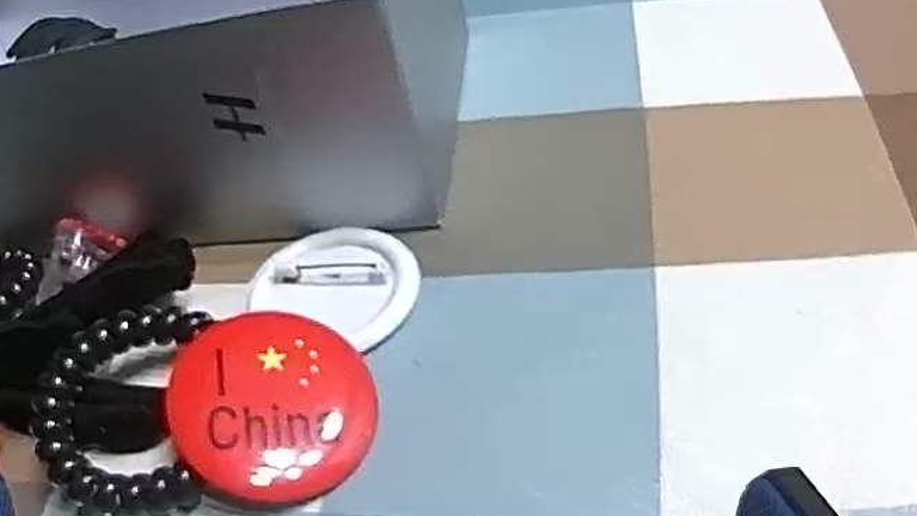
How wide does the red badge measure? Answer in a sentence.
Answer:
That'd be about 1.6 inches.
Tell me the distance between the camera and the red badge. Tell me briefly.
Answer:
About 6.5 inches from the camera.
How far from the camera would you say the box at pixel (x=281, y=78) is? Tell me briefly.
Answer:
7.4 inches, roughly.
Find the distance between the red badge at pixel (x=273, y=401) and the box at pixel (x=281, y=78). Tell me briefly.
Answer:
Around 2.7 inches, point to point.
